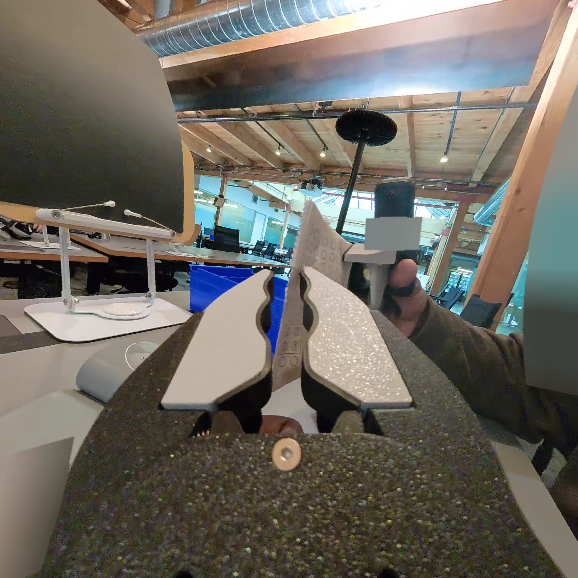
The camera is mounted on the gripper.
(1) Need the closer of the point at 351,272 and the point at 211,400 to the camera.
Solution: point at 211,400
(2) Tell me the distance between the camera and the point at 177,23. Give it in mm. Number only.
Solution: 2195
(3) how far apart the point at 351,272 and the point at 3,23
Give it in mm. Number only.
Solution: 558
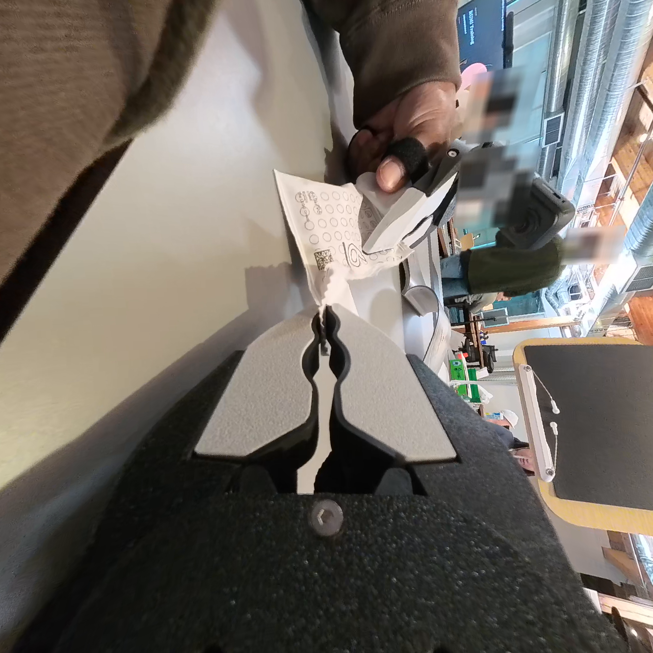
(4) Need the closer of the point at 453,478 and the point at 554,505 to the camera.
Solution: point at 453,478
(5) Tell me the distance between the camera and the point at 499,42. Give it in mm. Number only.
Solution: 4454
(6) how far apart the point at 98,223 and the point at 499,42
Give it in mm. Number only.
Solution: 6968
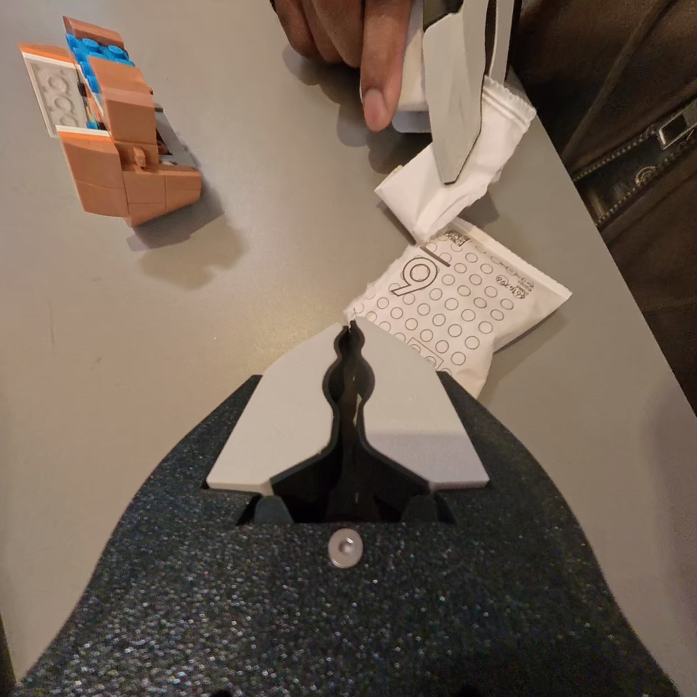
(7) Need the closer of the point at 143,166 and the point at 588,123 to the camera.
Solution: point at 143,166
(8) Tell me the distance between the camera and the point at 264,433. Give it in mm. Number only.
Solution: 75
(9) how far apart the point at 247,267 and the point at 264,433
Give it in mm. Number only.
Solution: 109
